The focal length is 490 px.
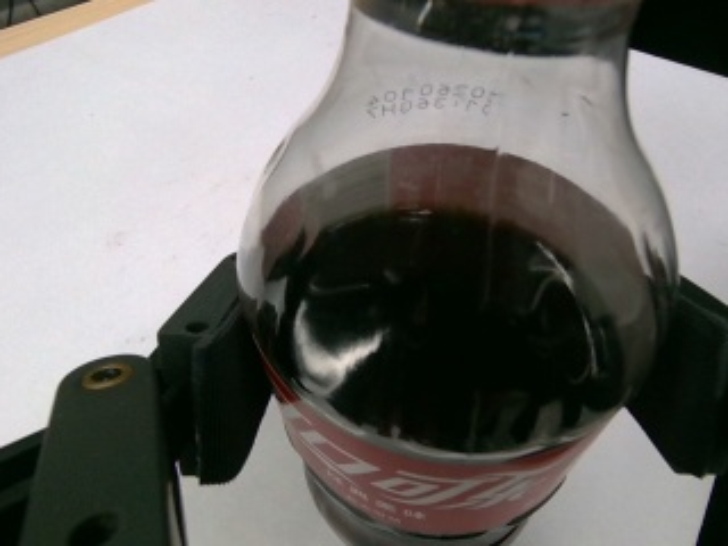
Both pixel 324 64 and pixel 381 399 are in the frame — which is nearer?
pixel 381 399

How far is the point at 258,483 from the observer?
0.177m

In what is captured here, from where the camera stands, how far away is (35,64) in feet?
1.189

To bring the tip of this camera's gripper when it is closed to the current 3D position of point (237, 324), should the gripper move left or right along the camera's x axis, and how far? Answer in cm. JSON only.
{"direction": "left", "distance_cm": 3.9}

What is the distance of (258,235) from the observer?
8.0 cm

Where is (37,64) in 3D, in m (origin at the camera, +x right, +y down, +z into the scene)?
(-0.230, -0.147, 0.362)

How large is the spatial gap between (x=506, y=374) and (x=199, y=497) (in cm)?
14.8

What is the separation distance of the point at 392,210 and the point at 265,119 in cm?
27.7

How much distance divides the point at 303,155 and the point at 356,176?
0.011 metres

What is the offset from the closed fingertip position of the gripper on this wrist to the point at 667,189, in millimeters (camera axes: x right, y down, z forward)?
(159, -55, 163)

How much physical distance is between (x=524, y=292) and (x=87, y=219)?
0.259 metres

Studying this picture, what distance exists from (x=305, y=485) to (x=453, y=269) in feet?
0.455

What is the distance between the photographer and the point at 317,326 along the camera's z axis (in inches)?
2.76

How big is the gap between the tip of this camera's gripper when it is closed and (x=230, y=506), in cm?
11.6

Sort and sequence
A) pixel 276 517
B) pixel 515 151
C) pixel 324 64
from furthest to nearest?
1. pixel 324 64
2. pixel 276 517
3. pixel 515 151

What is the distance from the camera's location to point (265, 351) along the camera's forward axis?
0.257 ft

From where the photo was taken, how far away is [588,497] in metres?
0.172

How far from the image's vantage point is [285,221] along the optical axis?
76 mm

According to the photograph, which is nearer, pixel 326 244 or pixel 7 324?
pixel 326 244

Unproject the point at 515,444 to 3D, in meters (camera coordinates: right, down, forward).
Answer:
(0.021, 0.024, 0.066)

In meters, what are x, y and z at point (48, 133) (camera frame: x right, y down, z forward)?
(-0.190, -0.085, 0.310)

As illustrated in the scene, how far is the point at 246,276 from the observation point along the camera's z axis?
82 mm

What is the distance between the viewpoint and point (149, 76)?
0.353 meters

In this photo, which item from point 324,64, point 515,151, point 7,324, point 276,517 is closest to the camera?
point 515,151

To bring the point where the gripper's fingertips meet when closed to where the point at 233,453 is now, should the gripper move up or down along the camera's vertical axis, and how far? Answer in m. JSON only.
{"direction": "down", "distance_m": 0.023}

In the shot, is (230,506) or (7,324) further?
(7,324)

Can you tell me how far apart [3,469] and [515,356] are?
0.227ft
